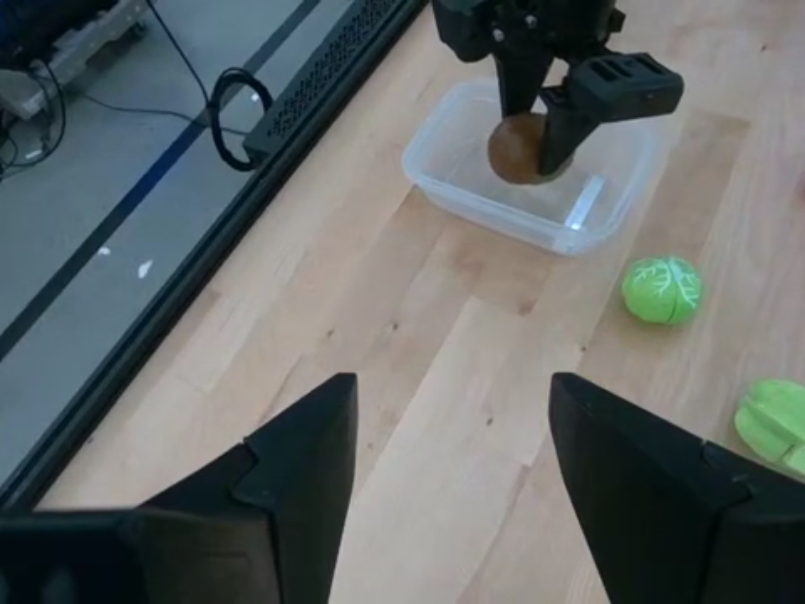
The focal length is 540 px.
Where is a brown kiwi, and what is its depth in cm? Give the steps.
Pixel: (514, 145)
Endpoints: (503, 120), (543, 182)
Size in pixels = sqrt((543 - 503)^2 + (182 - 120)^2) = 74 px
Real size: about 5.3 cm
Depth = focal length * real size / size in pixels = 540 * 5.3 / 74 = 38.7 cm
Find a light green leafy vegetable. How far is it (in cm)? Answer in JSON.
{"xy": [800, 435], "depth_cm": 29.7}
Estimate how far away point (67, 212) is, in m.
1.71
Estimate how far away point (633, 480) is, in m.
0.07
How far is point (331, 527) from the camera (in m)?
0.08
